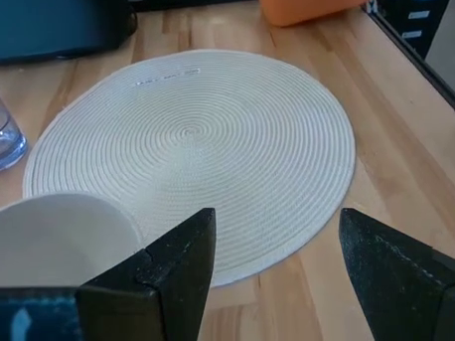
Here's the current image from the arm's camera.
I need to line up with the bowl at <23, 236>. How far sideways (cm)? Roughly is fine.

From here, 19 cm to the left.

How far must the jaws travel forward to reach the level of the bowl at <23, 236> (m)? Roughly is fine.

The bowl at <23, 236> is 0.12 m ahead.

